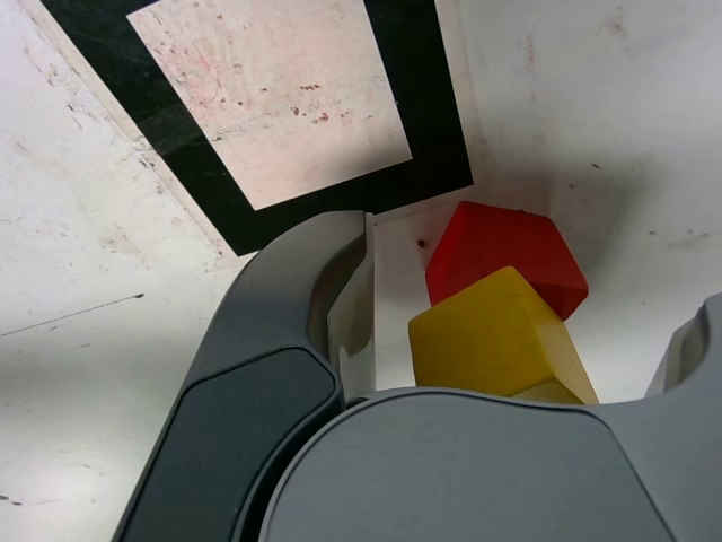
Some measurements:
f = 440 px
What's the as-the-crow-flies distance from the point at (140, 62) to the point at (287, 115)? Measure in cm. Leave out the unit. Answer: 4.4
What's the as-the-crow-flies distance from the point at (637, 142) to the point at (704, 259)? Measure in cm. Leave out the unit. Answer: 8.2
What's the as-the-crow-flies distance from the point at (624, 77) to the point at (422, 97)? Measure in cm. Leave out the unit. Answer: 6.4
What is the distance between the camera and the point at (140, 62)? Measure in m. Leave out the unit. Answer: 0.125
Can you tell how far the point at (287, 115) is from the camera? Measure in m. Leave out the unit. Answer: 0.140
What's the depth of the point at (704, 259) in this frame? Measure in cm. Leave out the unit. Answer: 19.7
